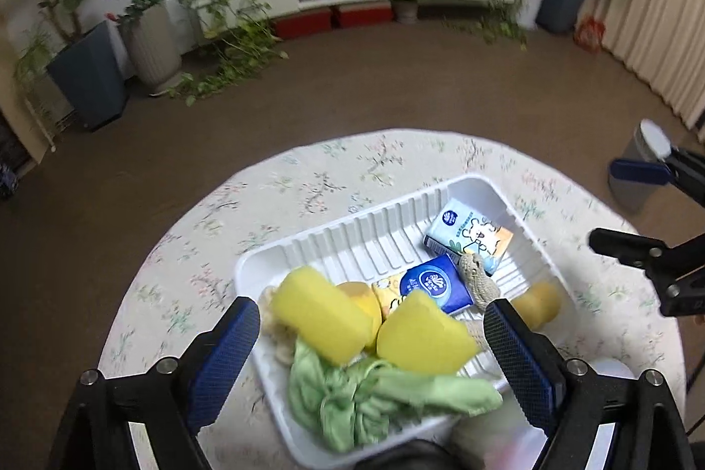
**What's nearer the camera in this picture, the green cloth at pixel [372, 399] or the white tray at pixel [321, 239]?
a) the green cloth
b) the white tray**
a

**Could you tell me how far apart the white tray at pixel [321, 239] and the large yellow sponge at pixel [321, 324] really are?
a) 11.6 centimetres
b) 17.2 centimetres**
a

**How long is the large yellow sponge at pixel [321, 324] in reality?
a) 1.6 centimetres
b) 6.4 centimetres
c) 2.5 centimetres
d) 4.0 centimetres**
b

